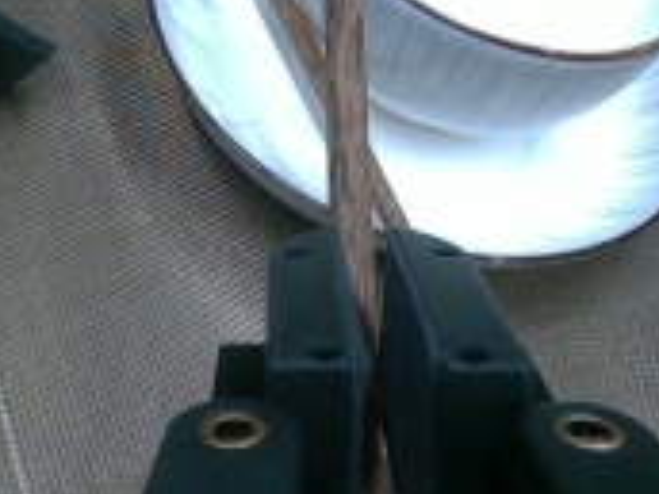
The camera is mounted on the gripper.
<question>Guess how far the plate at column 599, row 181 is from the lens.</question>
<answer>Approximately 0.269 m.</answer>
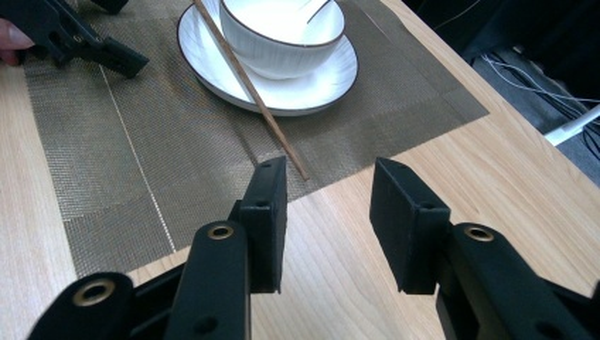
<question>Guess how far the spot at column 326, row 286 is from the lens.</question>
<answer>Approximately 0.224 m.</answer>
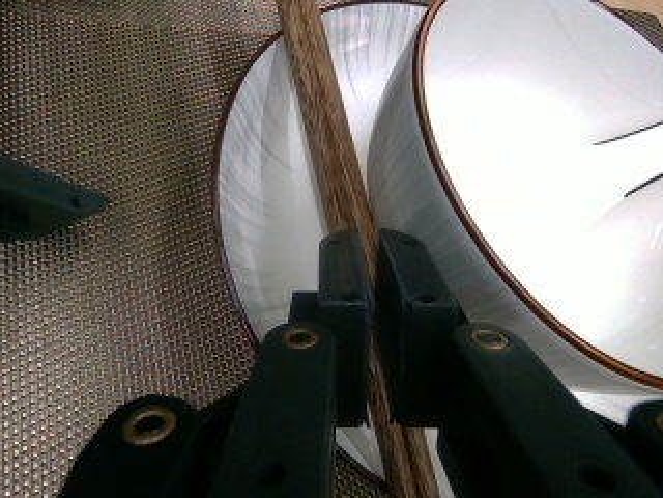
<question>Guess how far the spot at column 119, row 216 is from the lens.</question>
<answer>Approximately 0.138 m.</answer>
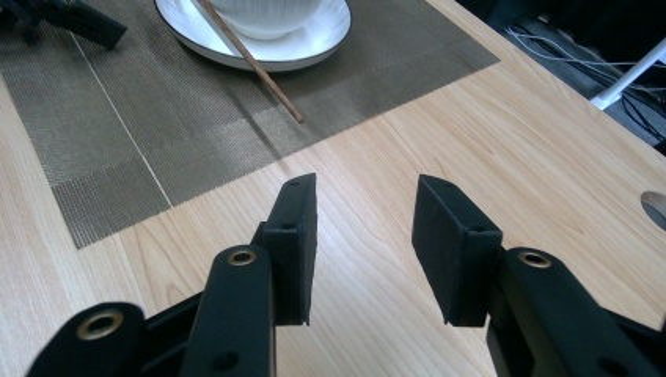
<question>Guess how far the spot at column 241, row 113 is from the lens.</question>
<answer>Approximately 0.282 m.</answer>
